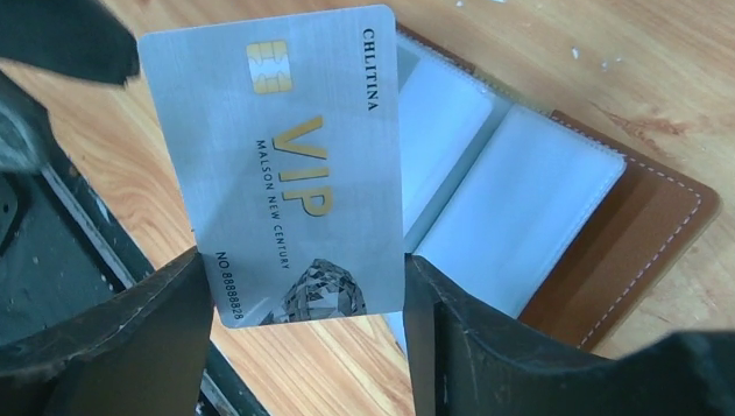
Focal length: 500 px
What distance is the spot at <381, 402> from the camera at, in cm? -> about 22.1 centimetres
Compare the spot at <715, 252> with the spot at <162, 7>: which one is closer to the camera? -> the spot at <715, 252>
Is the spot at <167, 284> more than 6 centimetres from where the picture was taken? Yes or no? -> yes
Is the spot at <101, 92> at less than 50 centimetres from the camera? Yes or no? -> yes
